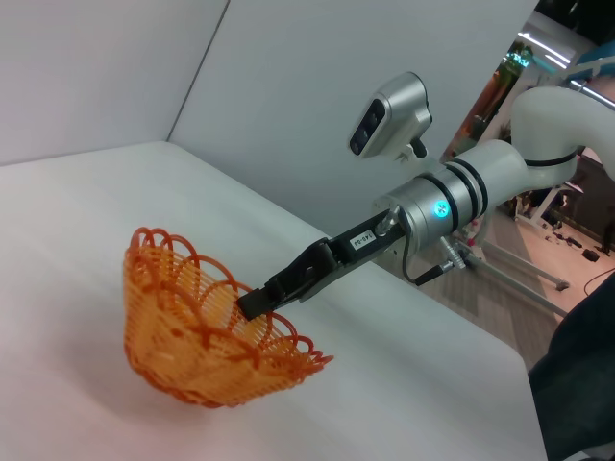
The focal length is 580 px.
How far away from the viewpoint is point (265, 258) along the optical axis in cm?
63.5

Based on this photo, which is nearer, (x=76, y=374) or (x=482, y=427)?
(x=76, y=374)

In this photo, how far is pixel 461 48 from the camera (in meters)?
0.714

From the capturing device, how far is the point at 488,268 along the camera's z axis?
3652 millimetres

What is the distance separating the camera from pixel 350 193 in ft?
2.658

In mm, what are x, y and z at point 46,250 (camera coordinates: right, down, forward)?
(-197, 13, 458)

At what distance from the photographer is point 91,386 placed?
1.172 ft

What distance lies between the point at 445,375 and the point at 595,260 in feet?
16.960

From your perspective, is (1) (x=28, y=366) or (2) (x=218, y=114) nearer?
(1) (x=28, y=366)

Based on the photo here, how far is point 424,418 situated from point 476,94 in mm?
414

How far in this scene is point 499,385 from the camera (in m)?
0.640

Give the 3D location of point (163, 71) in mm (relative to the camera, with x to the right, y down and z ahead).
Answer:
(-165, -195, 707)

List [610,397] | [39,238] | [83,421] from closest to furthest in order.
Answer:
[83,421], [39,238], [610,397]

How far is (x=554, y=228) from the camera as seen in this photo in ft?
17.605

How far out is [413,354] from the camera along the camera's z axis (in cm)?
60.5

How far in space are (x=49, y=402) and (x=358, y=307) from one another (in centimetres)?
37.1

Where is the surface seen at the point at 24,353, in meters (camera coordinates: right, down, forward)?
(-0.166, 0.073, 0.355)

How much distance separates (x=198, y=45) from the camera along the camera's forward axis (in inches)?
29.40

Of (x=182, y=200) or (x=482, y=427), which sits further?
(x=182, y=200)

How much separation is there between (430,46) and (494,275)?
3.141 meters

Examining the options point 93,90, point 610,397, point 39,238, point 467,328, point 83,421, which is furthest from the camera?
point 610,397

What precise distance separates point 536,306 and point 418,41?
307.8 cm

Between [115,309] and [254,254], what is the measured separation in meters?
0.221
